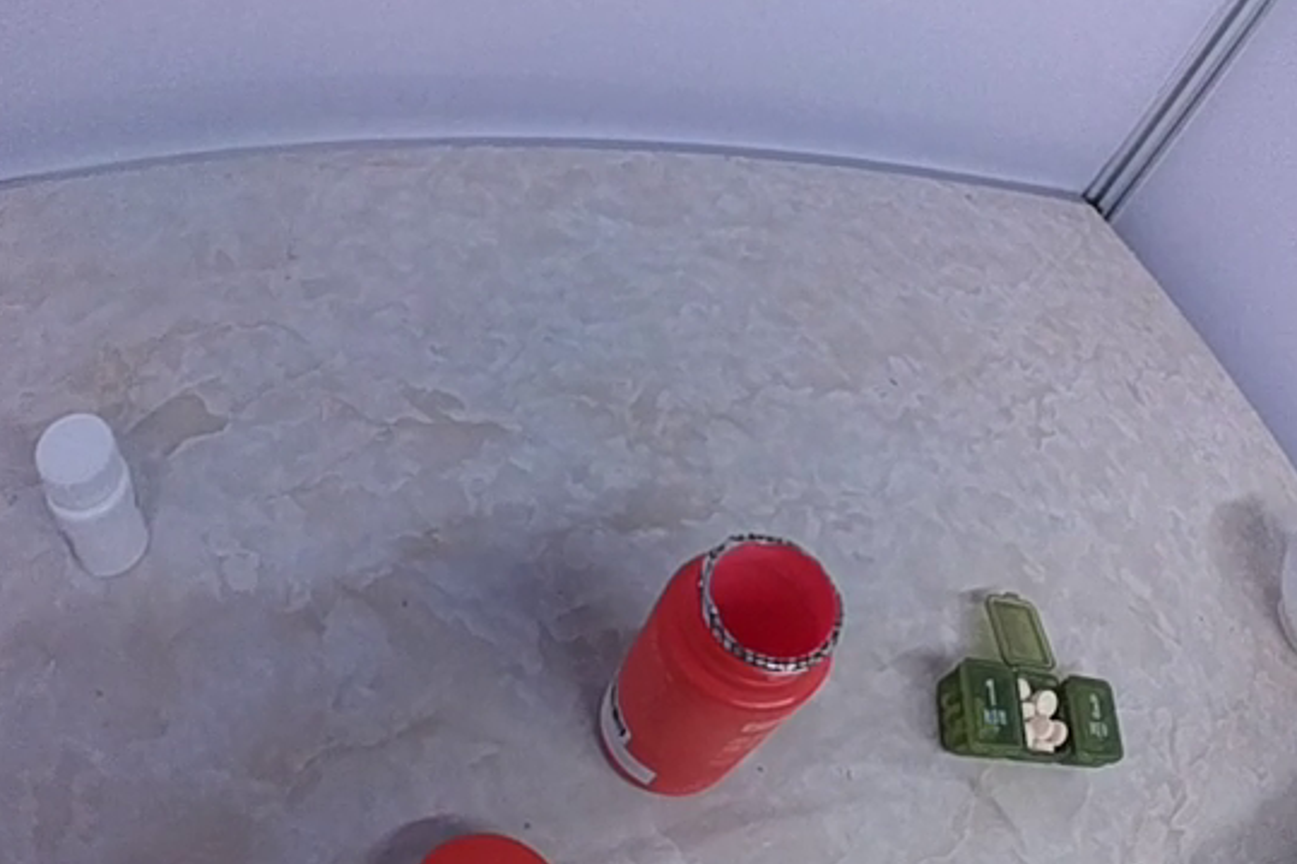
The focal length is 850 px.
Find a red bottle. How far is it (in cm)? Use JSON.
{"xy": [735, 643], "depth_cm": 21.6}
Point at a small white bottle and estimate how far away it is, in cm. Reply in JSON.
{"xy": [87, 487], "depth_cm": 21.5}
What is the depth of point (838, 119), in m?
0.61
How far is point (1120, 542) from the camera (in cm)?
46.9
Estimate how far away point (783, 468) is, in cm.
40.2
